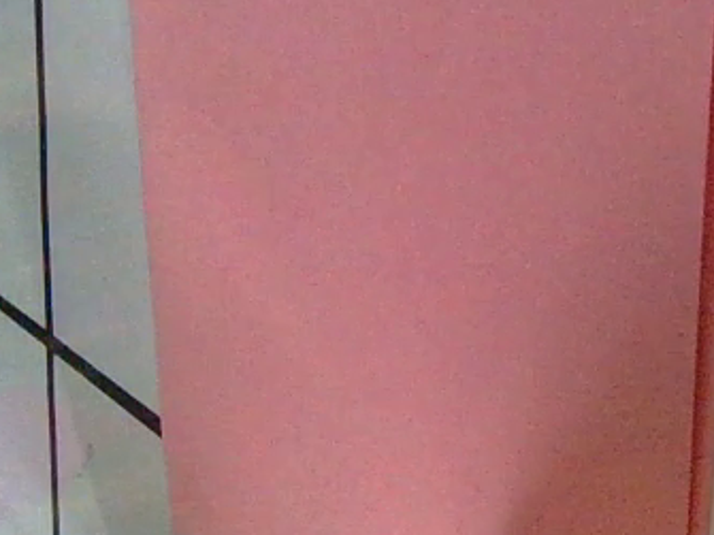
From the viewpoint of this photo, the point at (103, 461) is 14.8 cm away.
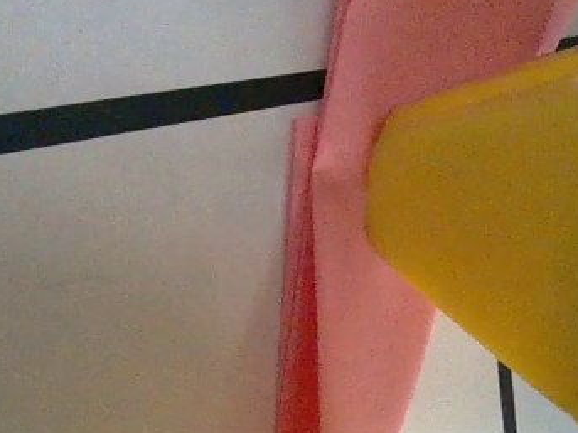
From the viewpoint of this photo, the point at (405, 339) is 10.4 cm away.
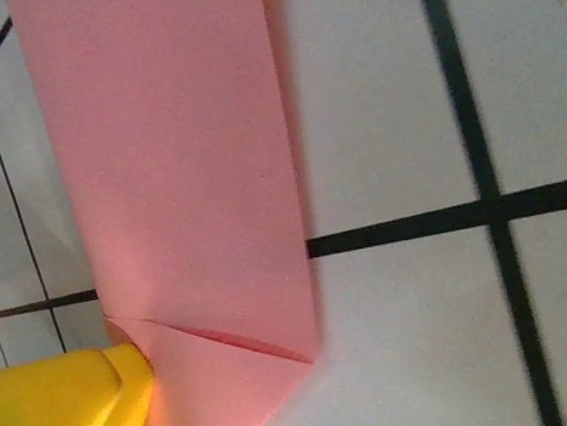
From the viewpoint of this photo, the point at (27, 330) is 26.2 cm away.
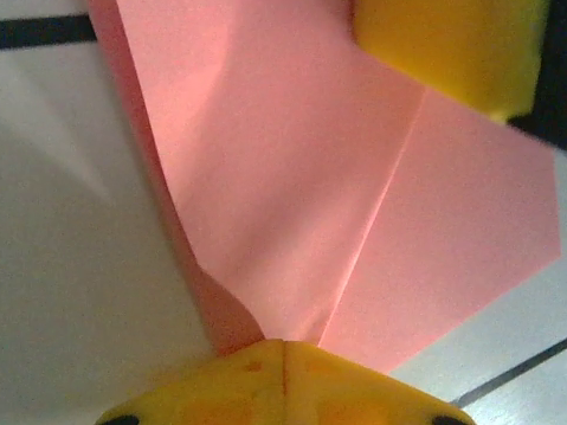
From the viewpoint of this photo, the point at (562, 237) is 13.2 cm away.
